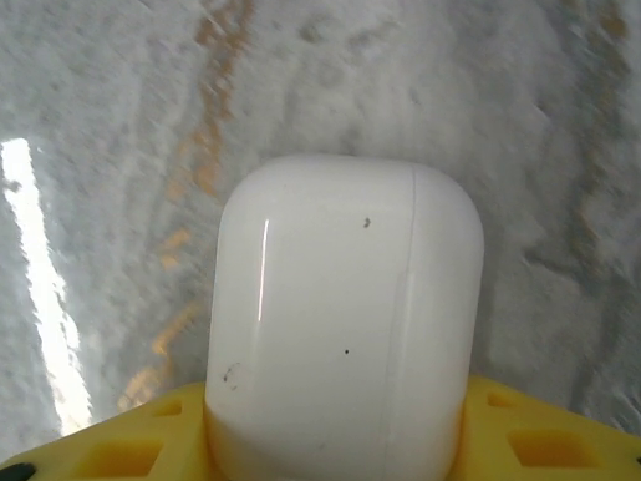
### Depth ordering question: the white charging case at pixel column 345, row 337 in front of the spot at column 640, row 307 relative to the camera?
yes

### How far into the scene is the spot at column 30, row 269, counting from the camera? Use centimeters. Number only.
9.4

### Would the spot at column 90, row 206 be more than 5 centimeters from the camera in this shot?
yes

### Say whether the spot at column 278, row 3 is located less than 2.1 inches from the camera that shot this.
no

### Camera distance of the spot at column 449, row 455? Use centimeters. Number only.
7.5

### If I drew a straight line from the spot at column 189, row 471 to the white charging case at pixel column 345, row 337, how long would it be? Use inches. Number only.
1.1

